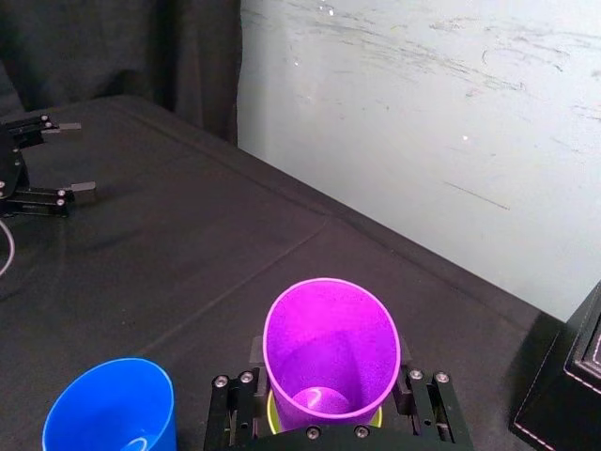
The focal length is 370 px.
From where the picture was taken, the spot at pixel 29,138 is about 34 centimetres away.
From where the picture was taken, the spot at pixel 534,44 is about 50 centimetres away.
From where the picture was taken, the spot at pixel 286,363 is about 19 centimetres away.
From where the picture was taken, the spot at pixel 53,18 is about 64 centimetres away.
